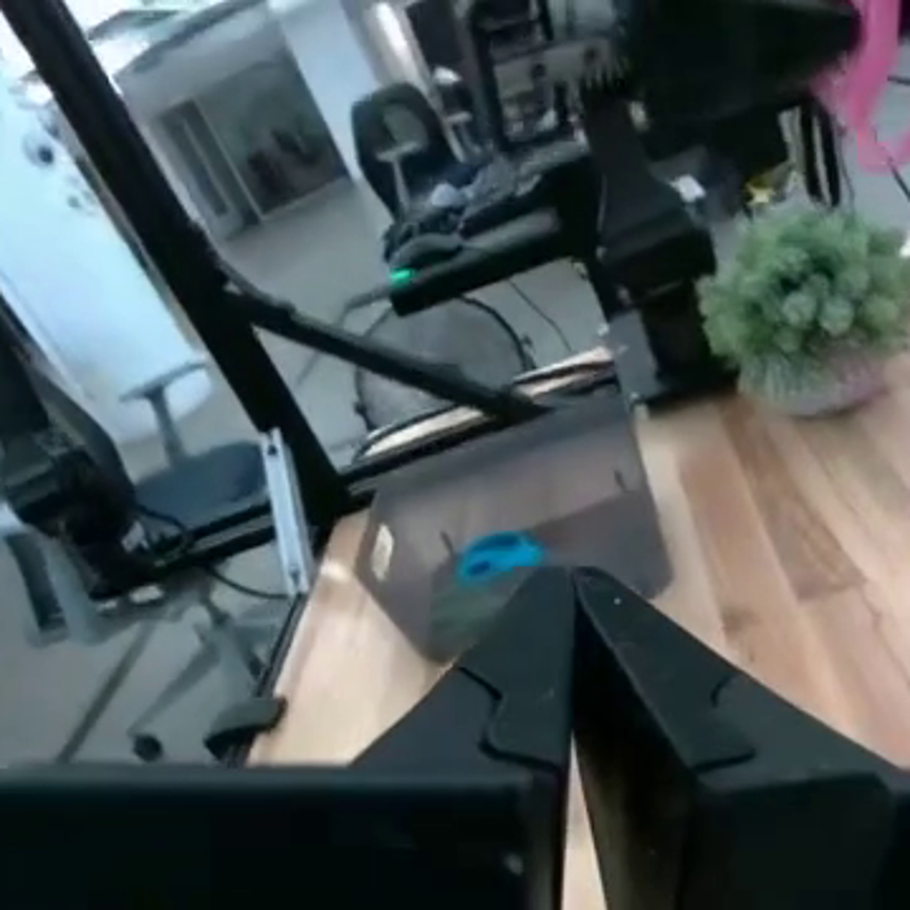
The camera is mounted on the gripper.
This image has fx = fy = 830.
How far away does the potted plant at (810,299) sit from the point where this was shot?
52.9 cm

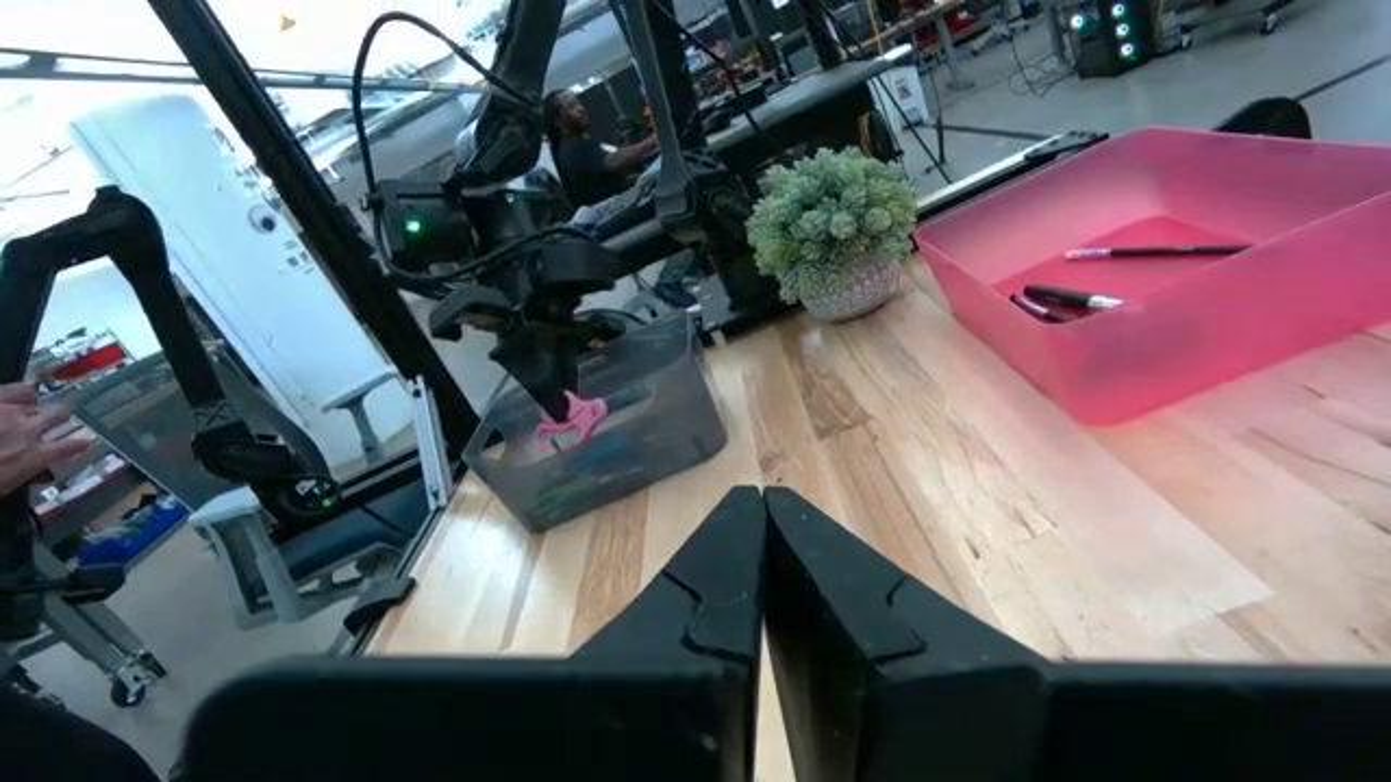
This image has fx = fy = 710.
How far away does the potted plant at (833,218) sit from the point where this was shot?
56.5 cm

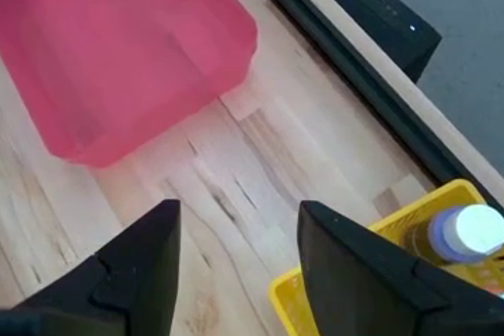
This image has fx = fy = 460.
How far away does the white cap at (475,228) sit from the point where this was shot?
25.1 cm

